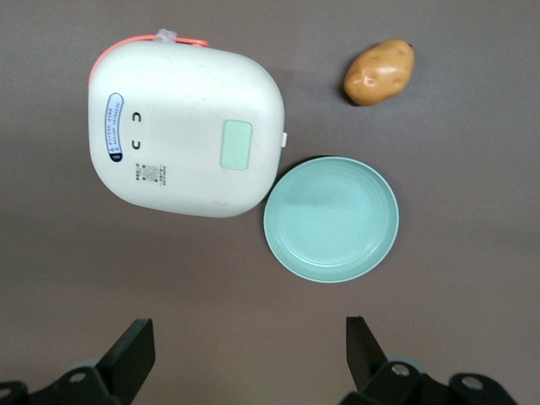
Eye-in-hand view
Across the image, toward the plate at 332,217, which way does the rice cooker need to go? Left or right? right
Relative position in the image: is the button right or left of the plate at 332,217? left
The plate at 332,217 is staying where it is; to get the button there, must it go farther from the camera or closer to it? farther
